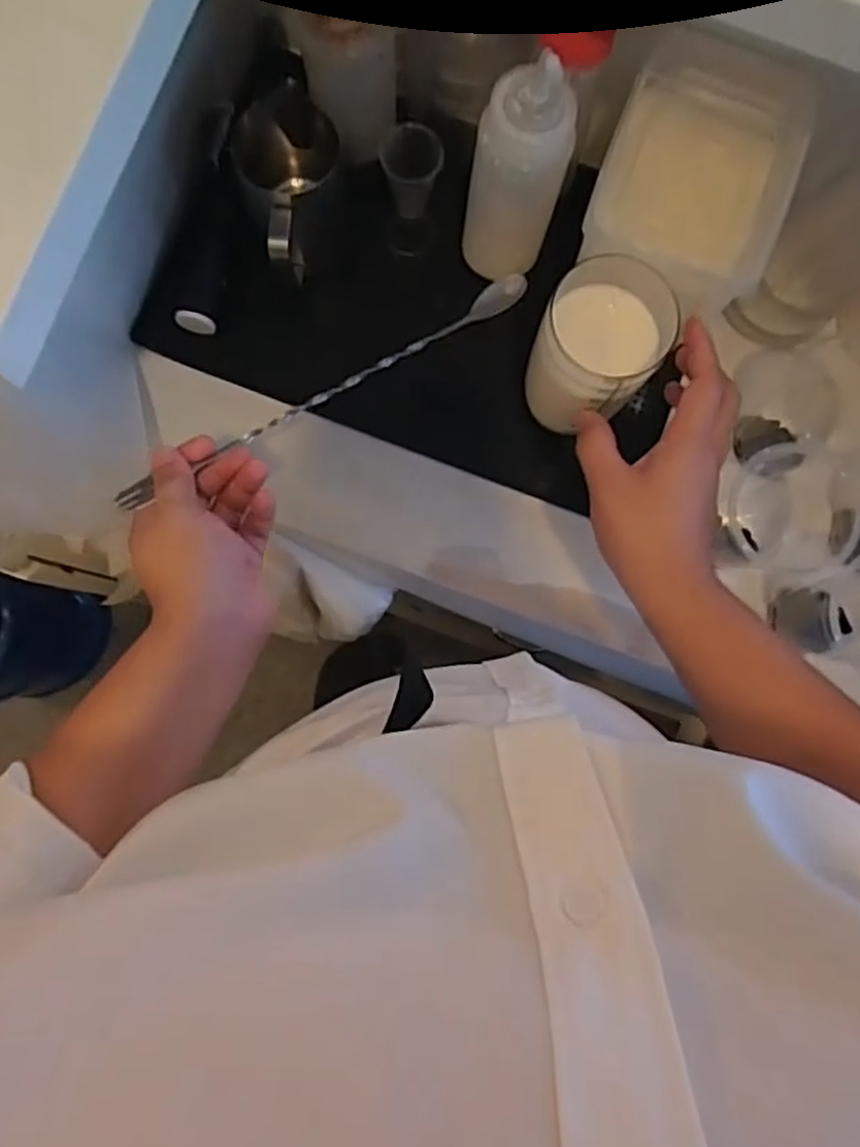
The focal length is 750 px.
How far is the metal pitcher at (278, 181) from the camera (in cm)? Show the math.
Edges: (261, 73), (321, 270)
Actual size across the line of sight: about 16.2 cm
Apparent size = sqrt((321 - 261)^2 + (270 - 73)^2) = 206 px
Distance = focal length * actual size / apparent size = 750 * 16.2 / 206 = 59.0 cm
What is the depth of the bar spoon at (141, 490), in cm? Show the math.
Edges: (119, 509), (526, 283)
Actual size across the line of sight: about 31.9 cm
Apparent size = sqrt((526 - 119)^2 + (509 - 283)^2) = 466 px
Distance = focal length * actual size / apparent size = 750 * 31.9 / 466 = 51.3 cm
